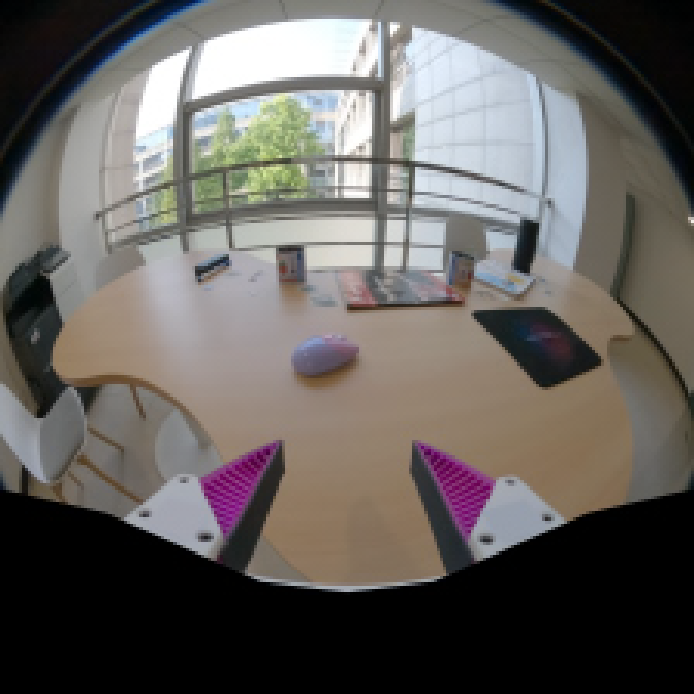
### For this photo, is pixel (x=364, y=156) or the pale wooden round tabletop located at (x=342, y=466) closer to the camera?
pale wooden round tabletop located at (x=342, y=466)

